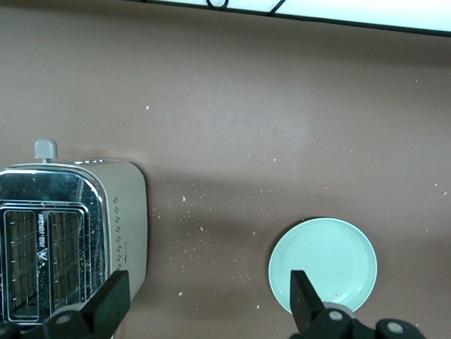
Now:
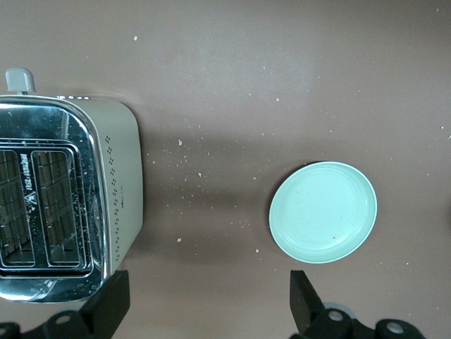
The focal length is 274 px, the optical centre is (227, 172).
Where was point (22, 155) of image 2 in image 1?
[39, 215]
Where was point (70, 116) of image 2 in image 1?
[84, 182]
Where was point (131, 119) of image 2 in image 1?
[139, 178]
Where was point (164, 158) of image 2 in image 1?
[168, 213]
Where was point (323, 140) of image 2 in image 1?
[320, 196]
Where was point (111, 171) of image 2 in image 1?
[117, 229]
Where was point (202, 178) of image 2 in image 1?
[204, 232]
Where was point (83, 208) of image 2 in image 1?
[88, 264]
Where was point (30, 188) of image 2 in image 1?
[43, 245]
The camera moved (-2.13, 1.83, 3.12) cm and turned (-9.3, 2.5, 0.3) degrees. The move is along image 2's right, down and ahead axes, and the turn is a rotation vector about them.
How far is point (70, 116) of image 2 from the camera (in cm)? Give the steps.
In image 1: (84, 182)
Lens distortion: small
Without the rotation = (84, 182) rotated by (9.3, -2.5, -0.3) degrees = (67, 138)
Disparity in y = 138 − 116 = 22 px
Pixels from centre = 138 − 172 = -34 px
Depth = (focal length × move down − pixels from centre × move ahead) ÷ disparity = (274 × 1.83 − (-34) × 3.12) ÷ 22 = (501.42 − (-106.08)) ÷ 22 = 607.5 ÷ 22 = 27.6 cm
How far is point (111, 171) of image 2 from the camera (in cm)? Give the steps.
In image 1: (117, 229)
Lens distortion: small
Without the rotation = (117, 229) rotated by (9.3, -2.5, -0.3) degrees = (105, 185)
Disparity in y = 185 − 171 = 14 px
Pixels from centre = 185 − 172 = 13 px
Depth = (focal length × move down − pixels from centre × move ahead) ÷ disparity = (274 × 1.83 − 13 × 3.12) ÷ 14 = (501.42 − 40.56) ÷ 14 = 460.86 ÷ 14 = 32.9 cm
